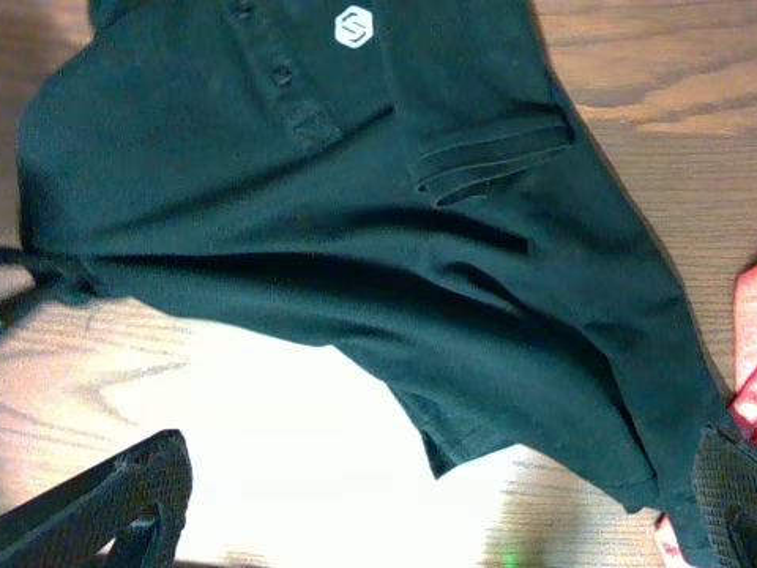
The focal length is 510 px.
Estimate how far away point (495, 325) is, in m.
0.362
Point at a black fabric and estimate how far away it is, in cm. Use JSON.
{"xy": [322, 191], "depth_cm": 35.0}
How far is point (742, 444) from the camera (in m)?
0.082
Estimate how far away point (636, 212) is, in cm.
33.3
